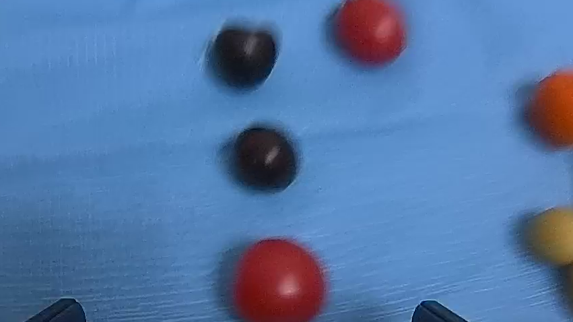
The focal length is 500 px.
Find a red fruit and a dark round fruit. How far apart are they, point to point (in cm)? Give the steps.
Red fruit: pixel (278, 294), depth ≈ 15.3 cm
Dark round fruit: pixel (266, 163), depth ≈ 17.7 cm
Difference across the image ≈ 4.2 cm
Depth difference = 17.7 − 15.3 = 2.4 cm
Distance = √(difference across the image² + depth difference²) = √(4.2² + 2.4²) = 4.8 cm
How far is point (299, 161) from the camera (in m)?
0.194
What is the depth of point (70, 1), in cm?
22.2
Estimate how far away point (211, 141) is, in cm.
19.5
